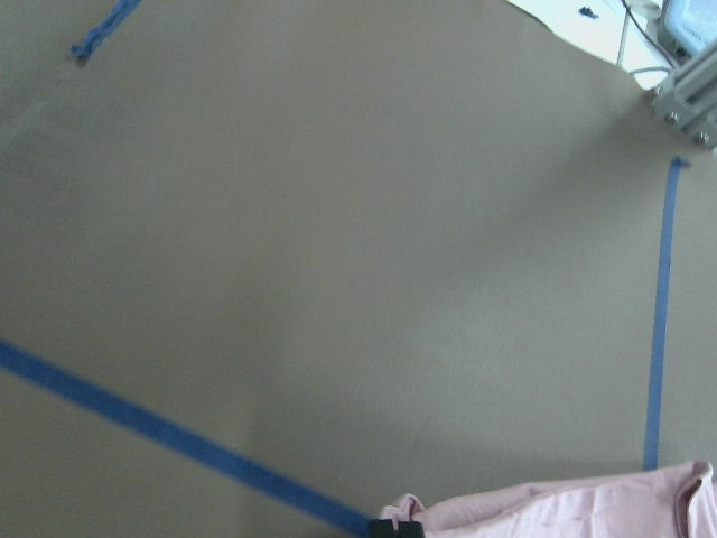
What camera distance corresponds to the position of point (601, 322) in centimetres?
33.8

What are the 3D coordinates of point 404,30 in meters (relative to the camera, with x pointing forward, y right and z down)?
(0.384, 0.034, -0.178)

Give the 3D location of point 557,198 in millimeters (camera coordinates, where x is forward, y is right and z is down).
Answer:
(369, 140, -52)

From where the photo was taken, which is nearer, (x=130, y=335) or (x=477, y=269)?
(x=130, y=335)

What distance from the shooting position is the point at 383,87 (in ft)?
1.168

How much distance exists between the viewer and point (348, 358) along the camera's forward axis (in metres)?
0.272

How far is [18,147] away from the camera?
0.258 m

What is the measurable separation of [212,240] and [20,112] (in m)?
0.116

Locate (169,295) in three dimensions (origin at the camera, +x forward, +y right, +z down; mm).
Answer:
(255, -93, 11)

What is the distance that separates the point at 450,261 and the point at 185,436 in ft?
0.582

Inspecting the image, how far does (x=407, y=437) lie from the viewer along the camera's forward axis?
10.47 inches

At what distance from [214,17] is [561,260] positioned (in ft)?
0.901

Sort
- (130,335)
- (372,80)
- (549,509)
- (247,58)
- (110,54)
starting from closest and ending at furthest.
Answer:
1. (130,335)
2. (549,509)
3. (110,54)
4. (247,58)
5. (372,80)

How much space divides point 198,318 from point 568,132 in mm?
309

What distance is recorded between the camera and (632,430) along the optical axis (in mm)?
314

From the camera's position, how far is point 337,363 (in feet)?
0.882

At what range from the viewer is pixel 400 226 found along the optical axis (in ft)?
1.035

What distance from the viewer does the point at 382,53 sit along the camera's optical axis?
0.368m

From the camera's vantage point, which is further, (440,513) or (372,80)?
(372,80)

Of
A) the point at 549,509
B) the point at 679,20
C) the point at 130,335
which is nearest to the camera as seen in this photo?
the point at 130,335

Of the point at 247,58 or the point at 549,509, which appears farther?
the point at 247,58

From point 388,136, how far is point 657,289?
218 mm

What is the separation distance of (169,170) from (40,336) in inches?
4.13
